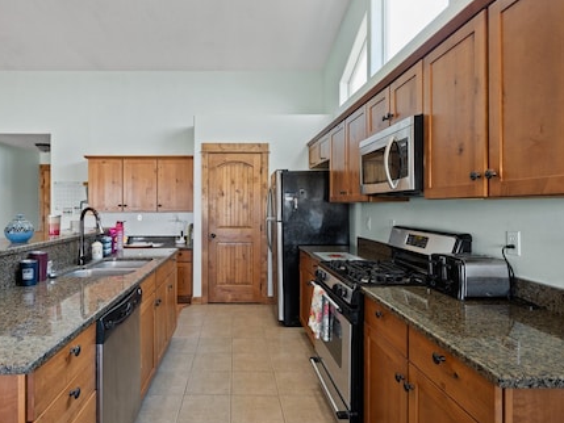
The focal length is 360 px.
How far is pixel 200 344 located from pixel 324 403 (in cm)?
138

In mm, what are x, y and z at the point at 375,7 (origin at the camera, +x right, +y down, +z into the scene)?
(862, -1960, 3593)

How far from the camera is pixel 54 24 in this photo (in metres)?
4.18

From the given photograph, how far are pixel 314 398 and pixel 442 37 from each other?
2317mm

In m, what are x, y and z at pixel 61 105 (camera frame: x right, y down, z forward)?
(-3.40, -1.63, 5.08)

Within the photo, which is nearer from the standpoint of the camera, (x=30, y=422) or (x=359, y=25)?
(x=30, y=422)

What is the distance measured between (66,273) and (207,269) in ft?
8.21

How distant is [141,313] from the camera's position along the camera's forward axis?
2.12 meters

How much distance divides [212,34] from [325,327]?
3.95 metres

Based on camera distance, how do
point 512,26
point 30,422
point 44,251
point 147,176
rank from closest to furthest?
point 30,422 → point 512,26 → point 44,251 → point 147,176

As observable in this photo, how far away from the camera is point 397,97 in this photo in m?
2.33

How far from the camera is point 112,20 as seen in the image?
4.19 metres

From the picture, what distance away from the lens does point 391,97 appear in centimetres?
241

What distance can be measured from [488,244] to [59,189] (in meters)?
5.43

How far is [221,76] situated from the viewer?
533 cm

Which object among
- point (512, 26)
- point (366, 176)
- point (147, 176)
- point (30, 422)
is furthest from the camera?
point (147, 176)

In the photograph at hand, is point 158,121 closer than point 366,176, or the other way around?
point 366,176

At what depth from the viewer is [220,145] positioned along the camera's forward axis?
4.72 metres

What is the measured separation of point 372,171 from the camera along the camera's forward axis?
8.54 ft

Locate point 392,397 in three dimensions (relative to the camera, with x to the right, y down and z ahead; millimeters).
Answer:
(477, 828, 1652)

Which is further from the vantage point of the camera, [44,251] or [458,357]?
[44,251]

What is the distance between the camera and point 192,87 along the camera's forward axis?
528cm

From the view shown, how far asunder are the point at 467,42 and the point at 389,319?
1251 mm
